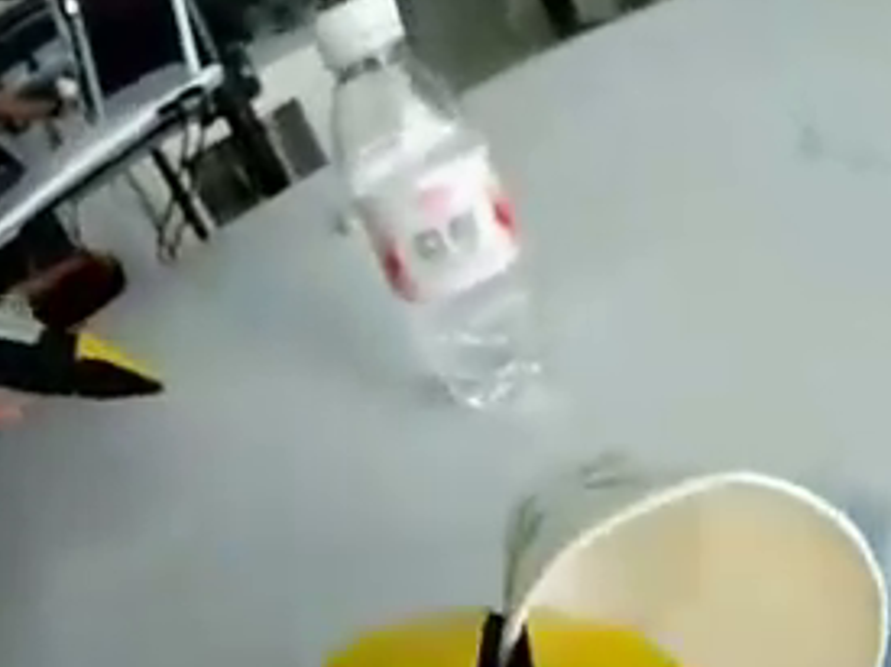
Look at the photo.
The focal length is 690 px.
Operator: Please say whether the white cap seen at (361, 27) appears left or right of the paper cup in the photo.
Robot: Left.
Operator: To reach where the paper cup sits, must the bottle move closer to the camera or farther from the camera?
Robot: Closer.
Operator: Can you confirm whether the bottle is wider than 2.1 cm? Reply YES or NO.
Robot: YES.
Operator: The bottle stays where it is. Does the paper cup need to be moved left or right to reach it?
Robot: Left.
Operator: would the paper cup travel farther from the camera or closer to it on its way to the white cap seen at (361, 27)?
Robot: Farther.
